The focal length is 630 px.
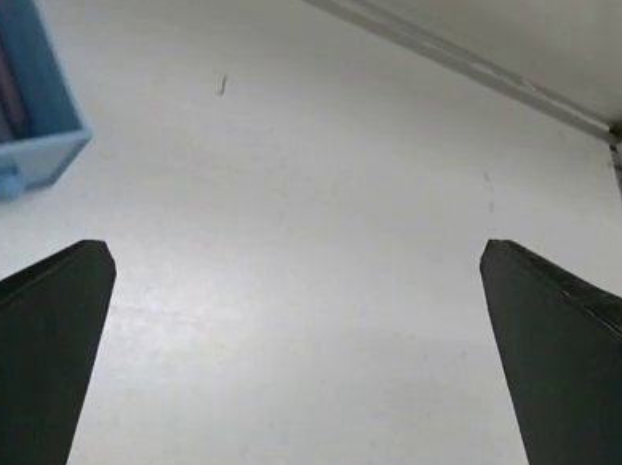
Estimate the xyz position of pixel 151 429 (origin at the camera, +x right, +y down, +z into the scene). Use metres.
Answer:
(-0.091, 0.111, 0.365)

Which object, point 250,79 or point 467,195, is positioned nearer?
point 250,79

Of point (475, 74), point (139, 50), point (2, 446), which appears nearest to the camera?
point (2, 446)

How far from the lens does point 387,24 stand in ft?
2.014

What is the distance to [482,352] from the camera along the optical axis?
0.543 m

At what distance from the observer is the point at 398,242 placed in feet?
1.726

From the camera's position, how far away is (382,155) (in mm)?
547

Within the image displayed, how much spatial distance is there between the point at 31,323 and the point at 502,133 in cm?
62.8

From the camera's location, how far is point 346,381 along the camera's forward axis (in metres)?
0.453

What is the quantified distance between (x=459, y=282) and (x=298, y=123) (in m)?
0.200

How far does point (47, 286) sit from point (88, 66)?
33.0 cm

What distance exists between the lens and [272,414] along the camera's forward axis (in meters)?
0.412

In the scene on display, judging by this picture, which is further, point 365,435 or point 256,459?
point 365,435

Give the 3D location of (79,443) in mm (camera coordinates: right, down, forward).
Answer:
(-123, 111, 341)

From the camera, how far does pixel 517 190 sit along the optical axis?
652mm

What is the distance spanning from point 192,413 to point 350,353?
130 millimetres

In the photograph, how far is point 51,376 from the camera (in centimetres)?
12.0

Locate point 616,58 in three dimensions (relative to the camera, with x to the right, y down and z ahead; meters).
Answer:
(0.352, -0.200, 0.699)

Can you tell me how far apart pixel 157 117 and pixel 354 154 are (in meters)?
0.175

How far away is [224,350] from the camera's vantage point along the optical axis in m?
0.406

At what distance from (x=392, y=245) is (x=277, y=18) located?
0.217 m

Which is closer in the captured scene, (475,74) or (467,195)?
(467,195)

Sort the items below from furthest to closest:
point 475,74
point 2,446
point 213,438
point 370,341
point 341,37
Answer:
point 475,74 → point 341,37 → point 370,341 → point 213,438 → point 2,446
